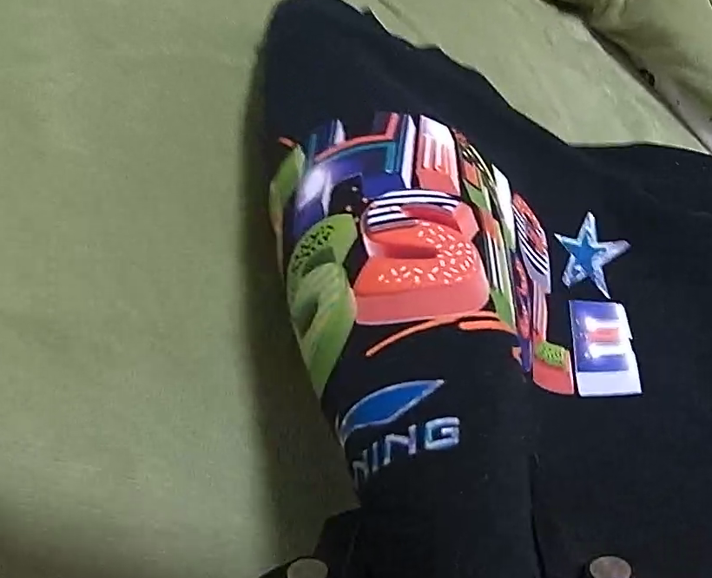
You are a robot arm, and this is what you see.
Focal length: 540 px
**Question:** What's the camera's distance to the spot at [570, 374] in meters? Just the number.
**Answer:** 0.159

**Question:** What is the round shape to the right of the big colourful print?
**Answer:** The shape to the right of the big print isn't round; it's a star.

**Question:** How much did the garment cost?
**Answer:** Can't tell from the photo.

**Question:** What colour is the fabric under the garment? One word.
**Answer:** Green

